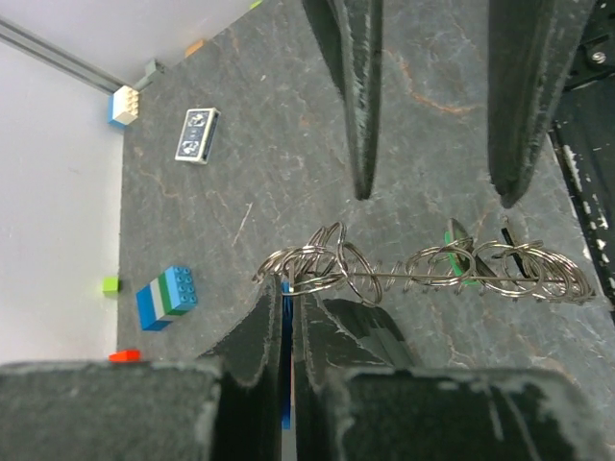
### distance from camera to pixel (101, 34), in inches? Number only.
29.9

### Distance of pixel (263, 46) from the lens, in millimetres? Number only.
653

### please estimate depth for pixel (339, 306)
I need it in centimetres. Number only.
37.7

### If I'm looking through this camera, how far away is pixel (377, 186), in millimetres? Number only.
487

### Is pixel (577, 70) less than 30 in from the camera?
Yes.

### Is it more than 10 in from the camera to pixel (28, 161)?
Yes.

